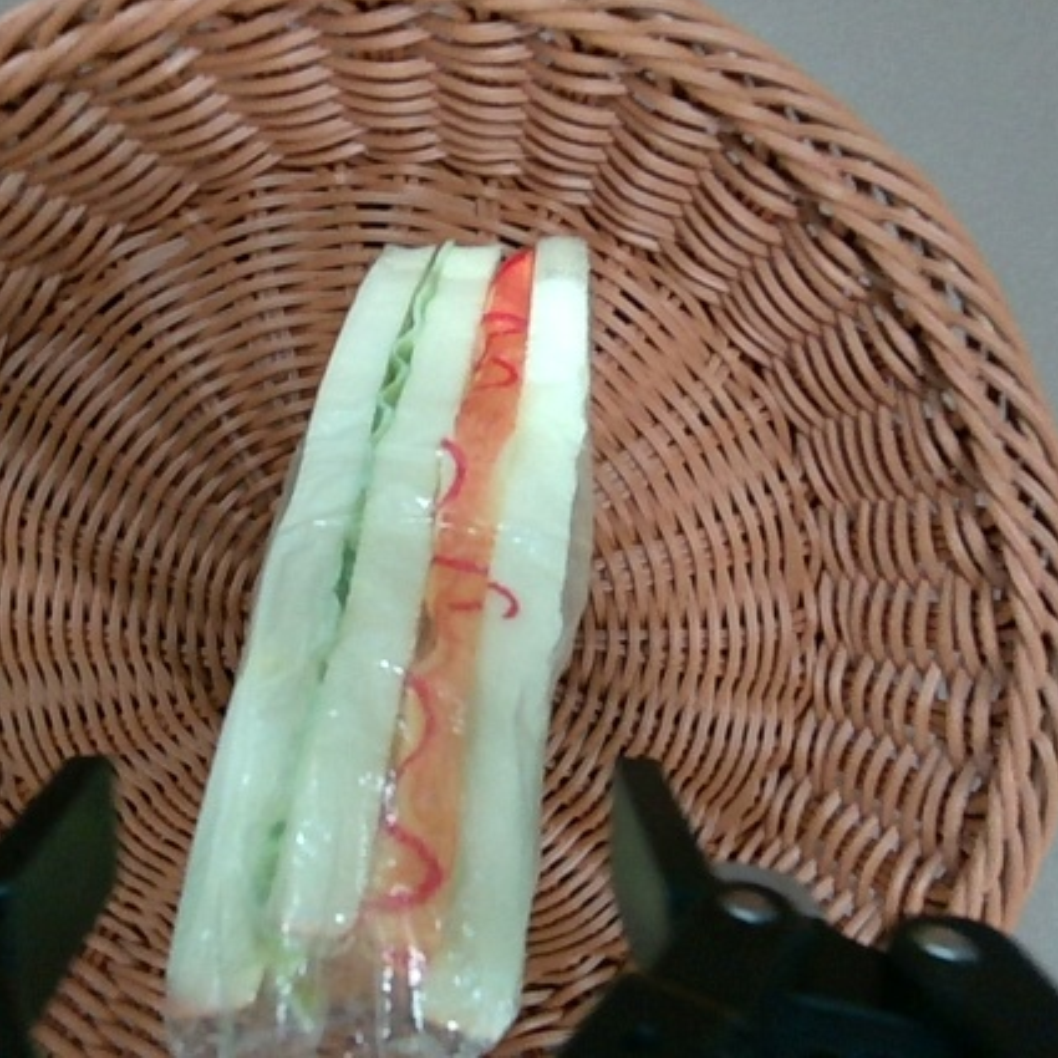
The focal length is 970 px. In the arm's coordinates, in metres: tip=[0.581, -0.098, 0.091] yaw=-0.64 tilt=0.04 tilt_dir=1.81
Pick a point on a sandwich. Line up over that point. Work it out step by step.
Sandwich: at (409, 660)
Where the gripper would land: (370, 782)
Error right in the picture ≈ 0.007 m
Error up in the picture ≈ 0.026 m
Picture right, in the arm's axes = (cos(yaw), sin(yaw)) = (cos(-0.64), sin(-0.64)) = (0.802, -0.597)
Picture up, in the arm's axes = (-sin(yaw), cos(yaw)) = (0.597, 0.802)
Move = error right * picture right + error up * picture up = 0.007 * (0.802, -0.597) + 0.026 * (0.597, 0.802) = (0.021, 0.017) m
Target = tip + move = (0.581, -0.098) + (0.021, 0.017) = (0.602, -0.081) m
Length of the move = sqrt(0.021^2 + 0.017^2) = 0.027 m
Already lined up (within 0.02 m)? 0.027 >= 0.02, so no
